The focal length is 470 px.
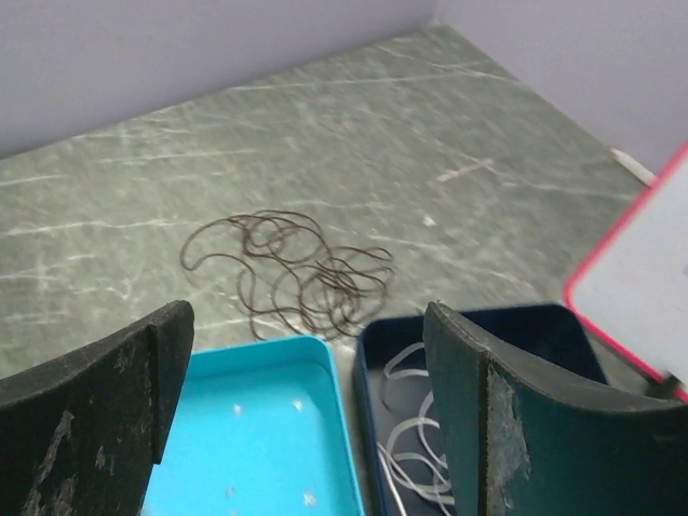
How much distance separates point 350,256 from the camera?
0.48 metres

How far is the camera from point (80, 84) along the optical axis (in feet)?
1.80

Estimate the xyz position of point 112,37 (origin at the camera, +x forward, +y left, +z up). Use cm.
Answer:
(53.0, 27.0, 25.7)

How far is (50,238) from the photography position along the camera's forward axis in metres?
0.48

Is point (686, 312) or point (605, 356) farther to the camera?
point (605, 356)

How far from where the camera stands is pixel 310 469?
36.2 centimetres

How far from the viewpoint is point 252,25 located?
612mm

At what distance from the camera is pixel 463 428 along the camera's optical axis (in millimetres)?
107

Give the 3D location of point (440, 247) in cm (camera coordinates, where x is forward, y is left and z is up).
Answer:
(49.4, -10.0, 1.1)

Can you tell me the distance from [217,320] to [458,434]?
13.95 inches

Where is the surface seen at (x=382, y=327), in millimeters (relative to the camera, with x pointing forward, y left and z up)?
(388, -31, -57)

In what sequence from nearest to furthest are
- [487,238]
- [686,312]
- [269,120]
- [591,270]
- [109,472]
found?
1. [109,472]
2. [686,312]
3. [591,270]
4. [487,238]
5. [269,120]

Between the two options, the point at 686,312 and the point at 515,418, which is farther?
the point at 686,312

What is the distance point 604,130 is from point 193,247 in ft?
1.70

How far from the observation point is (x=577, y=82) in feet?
1.98

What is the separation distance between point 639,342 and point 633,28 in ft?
1.16

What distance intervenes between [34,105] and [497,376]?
25.05 inches

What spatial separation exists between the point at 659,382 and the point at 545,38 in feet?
1.49

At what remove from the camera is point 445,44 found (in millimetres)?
719

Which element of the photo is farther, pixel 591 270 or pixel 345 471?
pixel 591 270

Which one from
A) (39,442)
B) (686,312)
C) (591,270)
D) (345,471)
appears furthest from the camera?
(591,270)

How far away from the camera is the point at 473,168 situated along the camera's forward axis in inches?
22.21

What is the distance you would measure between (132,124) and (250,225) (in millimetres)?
234
